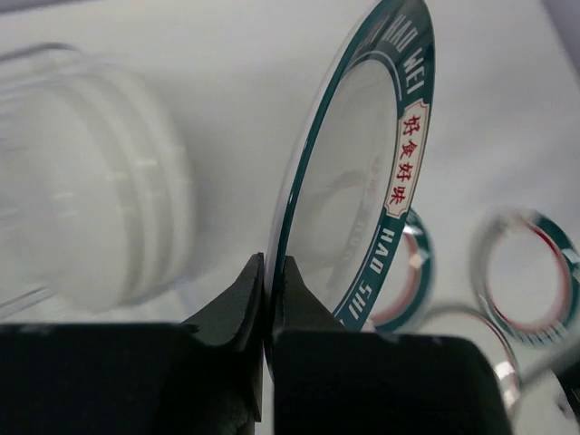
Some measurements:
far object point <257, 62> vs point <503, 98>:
Point <503, 98>
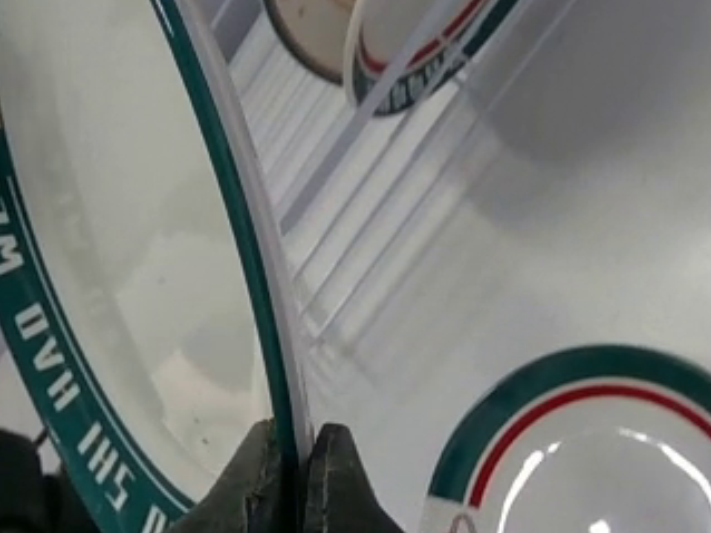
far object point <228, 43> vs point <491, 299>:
Point <228, 43>
